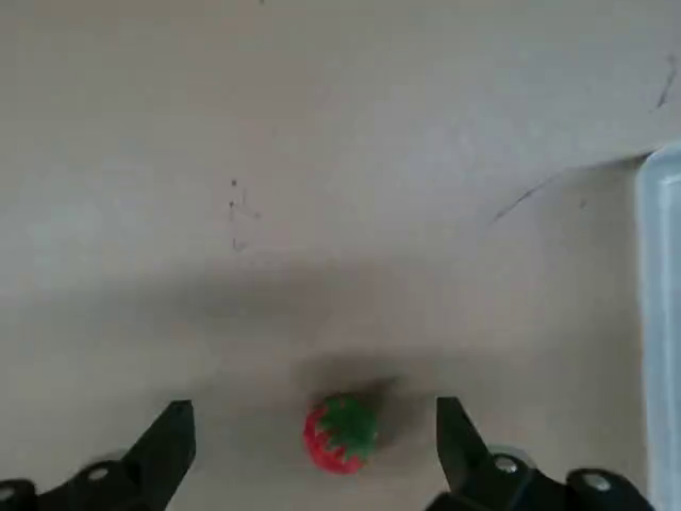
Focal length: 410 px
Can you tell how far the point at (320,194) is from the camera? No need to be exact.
19 cm.
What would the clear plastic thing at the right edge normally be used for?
Holding or storing things
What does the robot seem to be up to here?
Probably reaching to pick up a strawberry
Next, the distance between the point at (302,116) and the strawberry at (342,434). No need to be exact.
14 cm.
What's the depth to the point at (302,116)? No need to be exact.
19 cm.
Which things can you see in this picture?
A strawberry, black gripper fingers, the edge of a clear plastic container, a pale surface
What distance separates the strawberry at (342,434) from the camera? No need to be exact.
17 cm.
